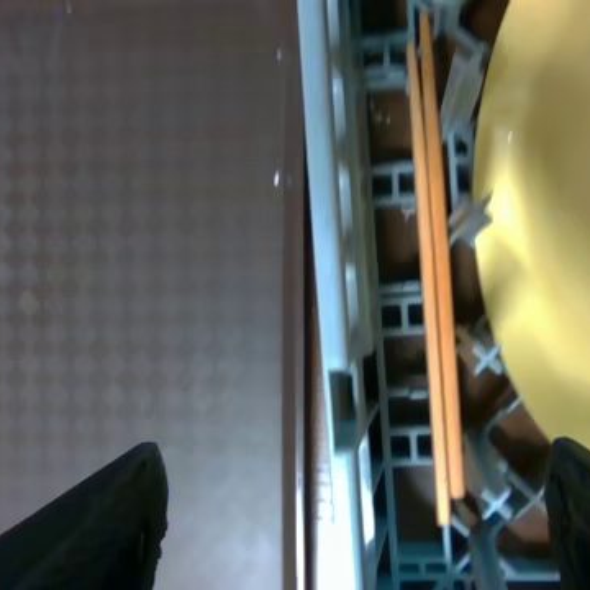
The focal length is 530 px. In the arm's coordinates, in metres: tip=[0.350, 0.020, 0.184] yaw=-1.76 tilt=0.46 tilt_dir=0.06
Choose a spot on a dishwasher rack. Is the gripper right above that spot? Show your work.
Dishwasher rack: pixel (349, 195)
Where the gripper would land: (390, 367)
Gap right in the picture: about -0.012 m
Gap up in the picture: about 0.073 m
Picture right, in the arm's axes = (cos(yaw), sin(yaw)) = (cos(-1.76), sin(-1.76)) = (-0.188, -0.982)
Picture up, in the arm's axes = (-sin(yaw), cos(yaw)) = (0.982, -0.188)
Move = gap right * picture right + gap up * picture up = -0.012 * (-0.188, -0.982) + 0.073 * (0.982, -0.188) = (0.074, -0.002) m
Target = tip + move = (0.350, 0.020) + (0.074, -0.002) = (0.424, 0.018) m
Distance to move = sqrt(0.074^2 + (-0.002)^2) = 0.074 m
Lined up (within 0.02 m)? 0.074 >= 0.02, so no
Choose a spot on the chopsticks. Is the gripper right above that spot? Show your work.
Chopsticks: pixel (436, 261)
Where the gripper would land: (390, 367)
Gap right in the picture: about 0.023 m
Gap up in the picture: about 0.053 m
Picture right, in the arm's axes = (cos(yaw), sin(yaw)) = (cos(-1.76), sin(-1.76)) = (-0.188, -0.982)
Picture up, in the arm's axes = (-sin(yaw), cos(yaw)) = (0.982, -0.188)
Move = gap right * picture right + gap up * picture up = 0.023 * (-0.188, -0.982) + 0.053 * (0.982, -0.188) = (0.048, -0.033) m
Target = tip + move = (0.350, 0.020) + (0.048, -0.033) = (0.398, -0.013) m
Distance to move = sqrt(0.048^2 + (-0.033)^2) = 0.058 m
Lined up (within 0.02 m)? 0.058 >= 0.02, so no
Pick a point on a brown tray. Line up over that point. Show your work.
Brown tray: pixel (56, 246)
Where the gripper would land: (390, 367)
Gap right in the picture: about -0.194 m
Gap up in the picture: about 0.065 m
Picture right, in the arm's axes = (cos(yaw), sin(yaw)) = (cos(-1.76), sin(-1.76)) = (-0.188, -0.982)
Picture up, in the arm's axes = (-sin(yaw), cos(yaw)) = (0.982, -0.188)
Move = gap right * picture right + gap up * picture up = -0.194 * (-0.188, -0.982) + 0.065 * (0.982, -0.188) = (0.100, 0.178) m
Target = tip + move = (0.350, 0.020) + (0.100, 0.178) = (0.450, 0.198) m
Distance to move = sqrt(0.100^2 + 0.178^2) = 0.204 m
Lined up to begin with (within 0.02 m)? 0.204 >= 0.02, so no
